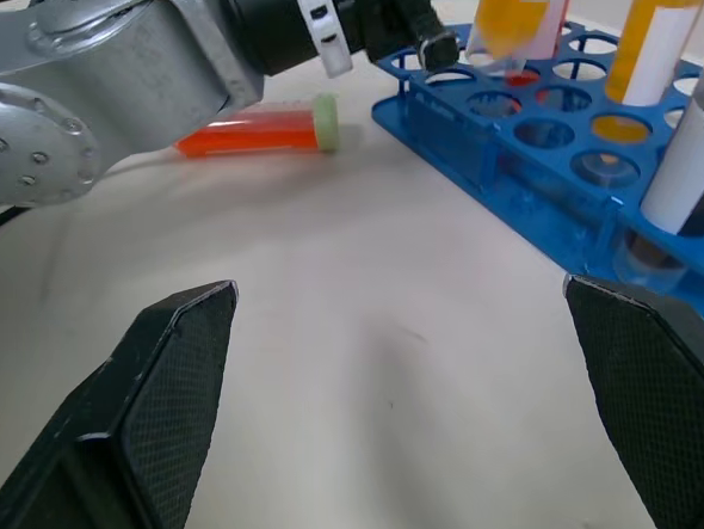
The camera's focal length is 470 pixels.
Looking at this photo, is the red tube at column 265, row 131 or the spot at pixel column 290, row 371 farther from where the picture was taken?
Farther: the red tube at column 265, row 131
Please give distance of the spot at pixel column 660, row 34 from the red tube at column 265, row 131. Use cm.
Estimated: 20.4 centimeters.
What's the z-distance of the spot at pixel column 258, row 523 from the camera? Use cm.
14.5 centimeters from the camera.
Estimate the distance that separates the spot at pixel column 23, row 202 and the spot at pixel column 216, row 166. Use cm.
Around 13.2 centimeters.
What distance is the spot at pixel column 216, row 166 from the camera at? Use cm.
Close to 29.3 centimeters.
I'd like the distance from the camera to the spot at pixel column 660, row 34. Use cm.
The depth is 20.8 centimeters.
